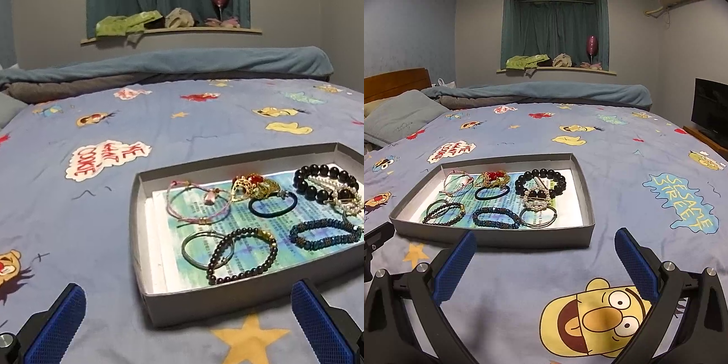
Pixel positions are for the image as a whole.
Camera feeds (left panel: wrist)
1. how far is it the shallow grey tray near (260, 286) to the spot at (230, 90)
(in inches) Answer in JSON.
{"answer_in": 34.0}
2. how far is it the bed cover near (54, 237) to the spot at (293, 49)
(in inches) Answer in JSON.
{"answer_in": 55.3}
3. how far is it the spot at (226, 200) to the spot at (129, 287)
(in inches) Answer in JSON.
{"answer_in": 5.9}
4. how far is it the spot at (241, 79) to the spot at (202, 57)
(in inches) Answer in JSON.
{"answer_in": 8.6}
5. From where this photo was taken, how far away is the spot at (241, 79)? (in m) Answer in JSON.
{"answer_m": 1.131}
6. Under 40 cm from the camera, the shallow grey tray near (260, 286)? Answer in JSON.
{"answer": true}
